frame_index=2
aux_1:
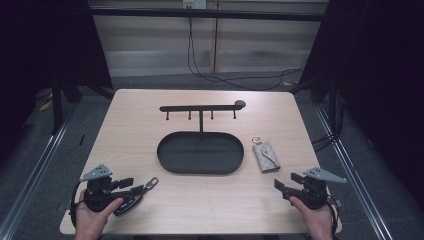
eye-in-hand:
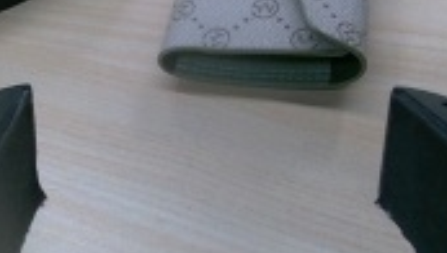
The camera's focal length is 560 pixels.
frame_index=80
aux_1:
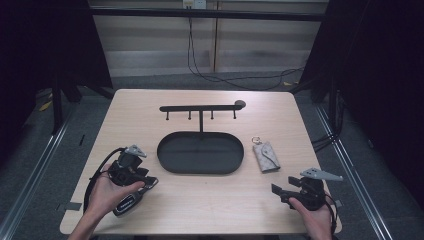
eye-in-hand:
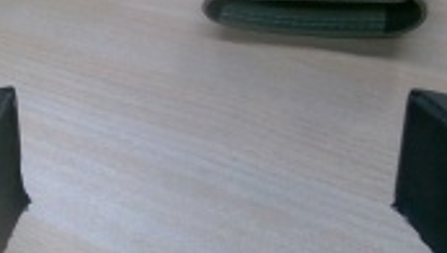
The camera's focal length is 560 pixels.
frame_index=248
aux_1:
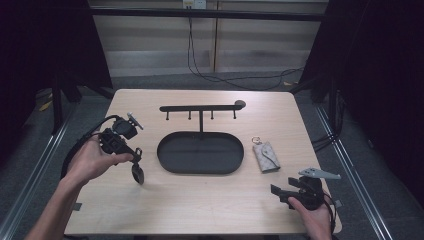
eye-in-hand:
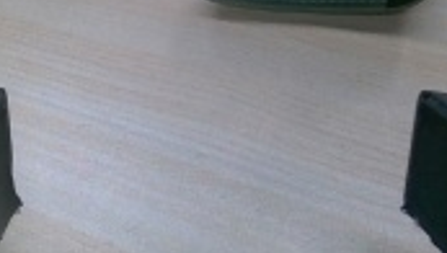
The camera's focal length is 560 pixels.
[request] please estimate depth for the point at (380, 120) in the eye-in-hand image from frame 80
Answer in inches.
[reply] 6.4
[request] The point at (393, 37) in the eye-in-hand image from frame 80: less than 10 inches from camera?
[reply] Yes.
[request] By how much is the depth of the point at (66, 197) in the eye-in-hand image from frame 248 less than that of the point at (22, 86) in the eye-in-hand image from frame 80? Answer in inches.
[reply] 1.1
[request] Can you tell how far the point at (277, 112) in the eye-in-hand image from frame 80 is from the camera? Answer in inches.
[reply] 6.6
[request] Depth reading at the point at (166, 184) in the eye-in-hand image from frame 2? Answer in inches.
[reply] 6.7
